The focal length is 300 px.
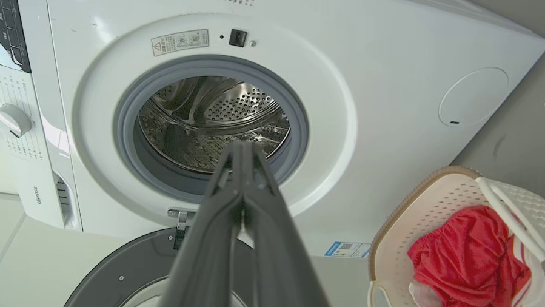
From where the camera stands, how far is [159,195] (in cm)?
61.1

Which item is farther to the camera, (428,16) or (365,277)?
(365,277)

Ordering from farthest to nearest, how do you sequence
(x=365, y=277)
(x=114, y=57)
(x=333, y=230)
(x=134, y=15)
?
(x=365, y=277) → (x=333, y=230) → (x=114, y=57) → (x=134, y=15)

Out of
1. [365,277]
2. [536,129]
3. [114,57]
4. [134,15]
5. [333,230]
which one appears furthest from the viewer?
[365,277]

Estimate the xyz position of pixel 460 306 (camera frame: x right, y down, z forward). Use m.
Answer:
(0.291, 0.239, 0.505)

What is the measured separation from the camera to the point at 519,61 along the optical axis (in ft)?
1.565

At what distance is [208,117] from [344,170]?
1.702 ft

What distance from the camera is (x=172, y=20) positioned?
0.375 metres

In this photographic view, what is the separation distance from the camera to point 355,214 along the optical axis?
0.692 meters

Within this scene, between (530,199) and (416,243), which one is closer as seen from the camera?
(530,199)

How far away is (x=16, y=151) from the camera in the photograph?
48.2 cm

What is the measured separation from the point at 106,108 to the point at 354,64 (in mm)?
389

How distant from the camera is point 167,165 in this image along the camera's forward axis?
0.633m

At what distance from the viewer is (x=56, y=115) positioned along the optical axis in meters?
0.437

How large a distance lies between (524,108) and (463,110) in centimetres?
10.1

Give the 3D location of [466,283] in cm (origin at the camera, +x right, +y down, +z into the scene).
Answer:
(29.7, 20.0, 49.8)

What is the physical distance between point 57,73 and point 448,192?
0.633 metres

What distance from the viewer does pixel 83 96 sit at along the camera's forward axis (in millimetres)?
428

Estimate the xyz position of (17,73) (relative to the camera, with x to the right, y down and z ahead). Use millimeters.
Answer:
(-374, -117, 387)

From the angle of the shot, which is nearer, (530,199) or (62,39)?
(62,39)

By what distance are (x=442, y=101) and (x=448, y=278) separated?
11.07 inches

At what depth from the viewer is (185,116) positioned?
93.5 cm

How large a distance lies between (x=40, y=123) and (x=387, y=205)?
685mm
